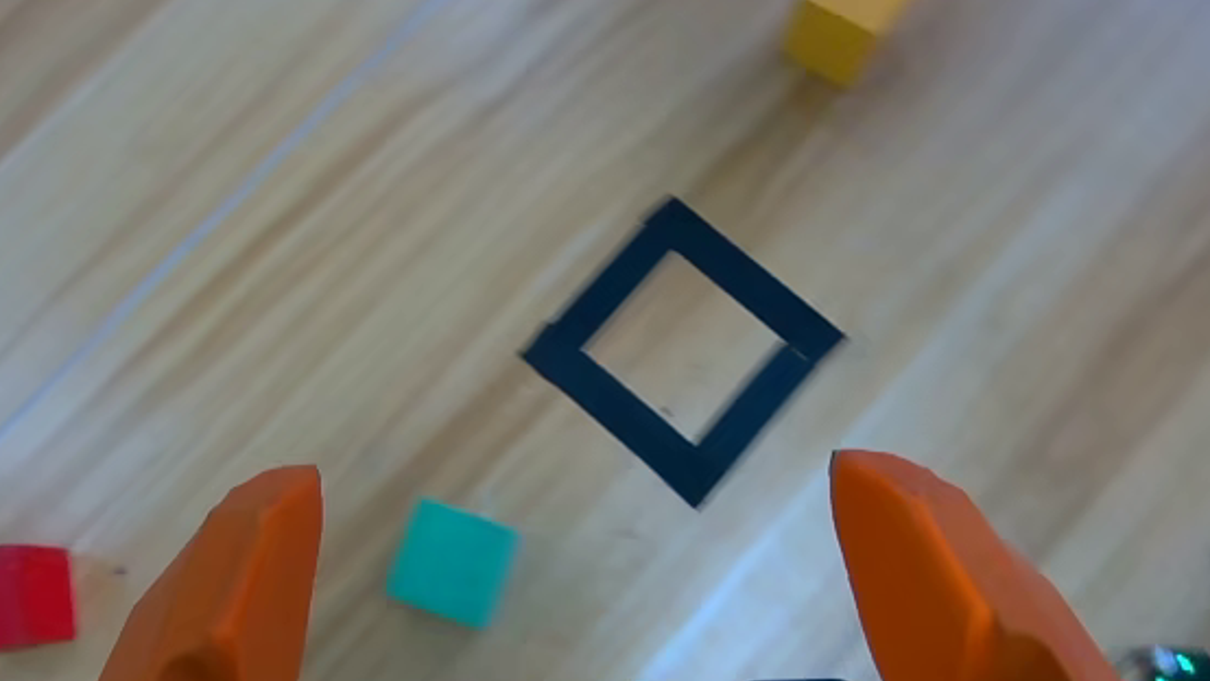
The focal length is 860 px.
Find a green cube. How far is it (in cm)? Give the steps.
Location: (451, 562)
Endpoints: (400, 543), (502, 582)
Apparent span = sqrt((502 - 400)^2 + (582 - 543)^2) = 109 px
Real span ≈ 4.2 cm
Distance = focal length * real span / apparent span = 860 * 4.2 / 109 = 33.1 cm
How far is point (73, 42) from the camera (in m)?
0.426
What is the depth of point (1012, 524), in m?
0.353
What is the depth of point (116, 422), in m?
0.388
